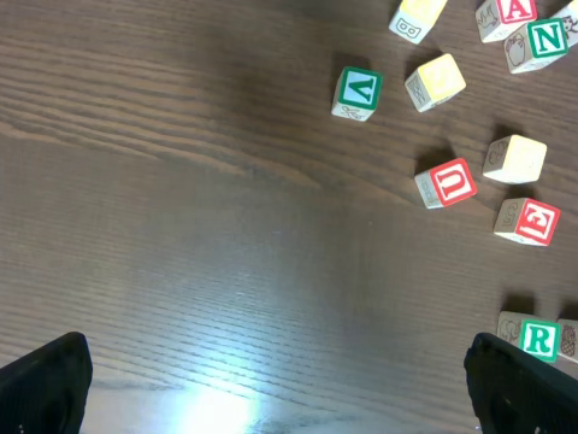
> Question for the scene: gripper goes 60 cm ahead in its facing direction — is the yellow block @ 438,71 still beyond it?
nope
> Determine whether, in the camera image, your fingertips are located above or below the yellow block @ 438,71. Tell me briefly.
In the camera image, the fingertips are below the yellow block @ 438,71.
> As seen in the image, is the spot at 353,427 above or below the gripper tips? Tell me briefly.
The spot at 353,427 appears below the gripper tips in the image.
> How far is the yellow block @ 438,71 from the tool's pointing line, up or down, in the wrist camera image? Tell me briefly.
Looks like 4.1 cm up.
